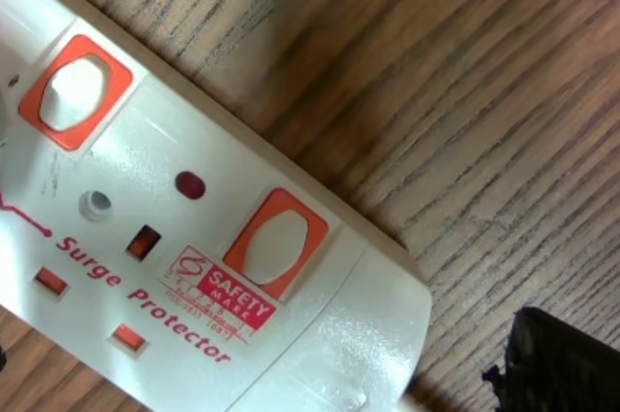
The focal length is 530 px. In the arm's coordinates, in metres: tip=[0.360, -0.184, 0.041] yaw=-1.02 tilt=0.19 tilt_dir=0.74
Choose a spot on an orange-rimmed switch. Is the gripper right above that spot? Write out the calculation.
Orange-rimmed switch: pixel (280, 239)
Spot straight below the gripper: (255, 270)
Error right in the picture ≈ 0.006 m
Error up in the picture ≈ 0.007 m
Picture right, in the arm's axes = (cos(yaw), sin(yaw)) = (cos(-1.02), sin(-1.02)) = (0.523, -0.852)
Picture up, in the arm's axes = (-sin(yaw), cos(yaw)) = (0.852, 0.523)
Move = error right × picture right + error up × picture up = 0.006 × (0.523, -0.852) + 0.007 × (0.852, 0.523) = (0.009, -0.001) m
Target = tip + move = (0.360, -0.184) + (0.009, -0.001) = (0.369, -0.185) m
Length of the move = √(0.009² + (-0.001)²) = 0.009 m
Lined up (within 0.02 m)? 0.009 < 0.02, so yes
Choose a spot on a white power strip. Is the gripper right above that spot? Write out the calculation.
White power strip: pixel (164, 246)
Spot straight below the gripper: (255, 270)
Error right in the picture ≈ -0.020 m
Error up in the picture ≈ 0.005 m
Picture right, in the arm's axes = (cos(yaw), sin(yaw)) = (cos(-1.02), sin(-1.02)) = (0.523, -0.852)
Picture up, in the arm's axes = (-sin(yaw), cos(yaw)) = (0.852, 0.523)
Move = error right × picture right + error up × picture up = -0.020 × (0.523, -0.852) + 0.005 × (0.852, 0.523) = (-0.006, 0.020) m
Target = tip + move = (0.360, -0.184) + (-0.006, 0.020) = (0.354, -0.164) m
Length of the move = √((-0.006)² + 0.020²) = 0.021 m
Lined up (within 0.02 m)? 0.021 ≥ 0.02, so no
